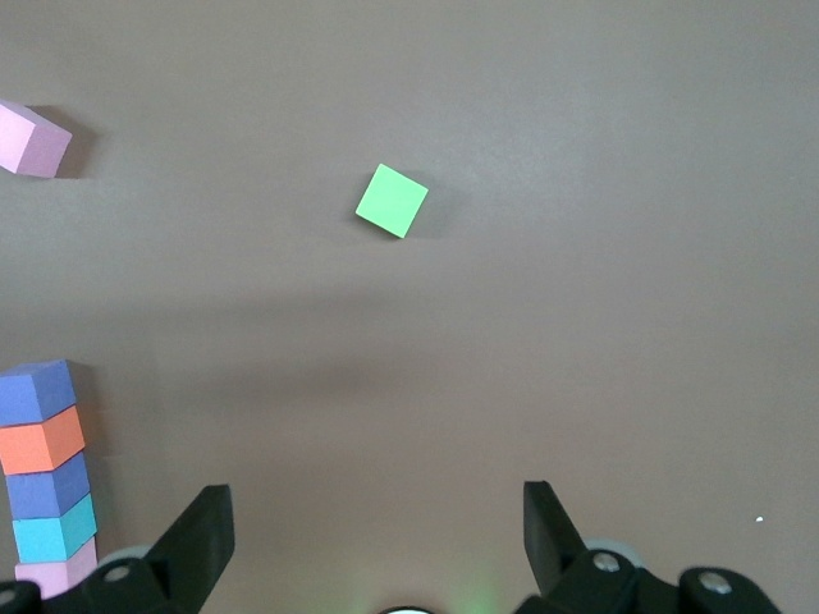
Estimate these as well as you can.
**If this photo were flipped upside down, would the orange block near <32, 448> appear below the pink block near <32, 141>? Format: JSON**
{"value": "no"}

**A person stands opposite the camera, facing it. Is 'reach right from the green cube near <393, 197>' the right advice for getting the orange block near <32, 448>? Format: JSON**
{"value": "yes"}

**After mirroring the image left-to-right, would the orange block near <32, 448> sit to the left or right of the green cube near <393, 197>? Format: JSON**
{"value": "right"}

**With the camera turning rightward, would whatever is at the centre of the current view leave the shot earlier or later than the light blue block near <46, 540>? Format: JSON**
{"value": "later"}

